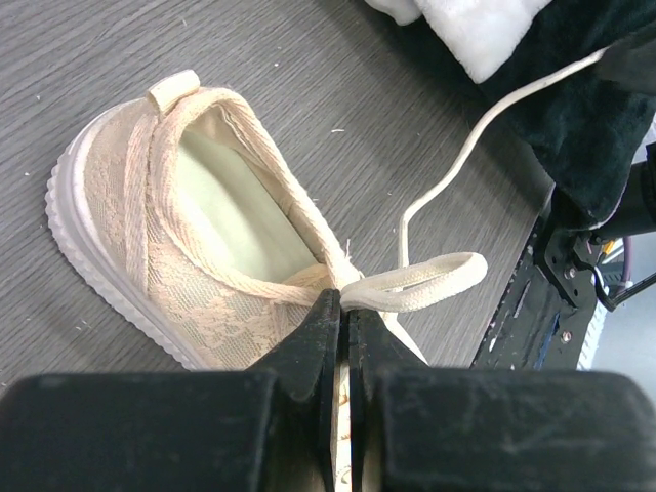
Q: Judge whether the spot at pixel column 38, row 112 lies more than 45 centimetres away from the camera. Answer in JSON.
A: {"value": false}
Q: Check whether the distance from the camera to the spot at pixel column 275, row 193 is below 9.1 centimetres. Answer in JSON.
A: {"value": false}
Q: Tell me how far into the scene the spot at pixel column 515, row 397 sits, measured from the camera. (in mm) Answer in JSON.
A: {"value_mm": 32}
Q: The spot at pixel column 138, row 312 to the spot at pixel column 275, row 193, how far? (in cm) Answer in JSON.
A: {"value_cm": 6.6}
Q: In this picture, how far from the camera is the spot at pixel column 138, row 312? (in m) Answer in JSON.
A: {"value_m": 0.164}
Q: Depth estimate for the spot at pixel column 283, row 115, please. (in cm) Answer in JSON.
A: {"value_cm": 24.8}
